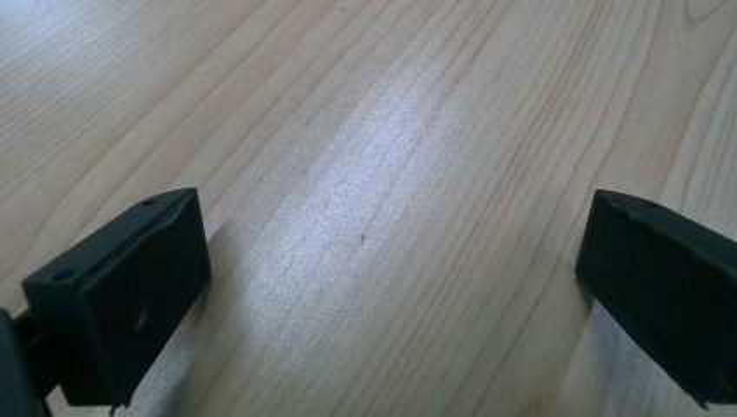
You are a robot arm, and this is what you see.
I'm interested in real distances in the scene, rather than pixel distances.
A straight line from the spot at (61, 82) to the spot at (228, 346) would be ten centimetres long.
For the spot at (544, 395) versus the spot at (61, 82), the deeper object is the spot at (61, 82).
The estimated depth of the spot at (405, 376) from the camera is nine centimetres.
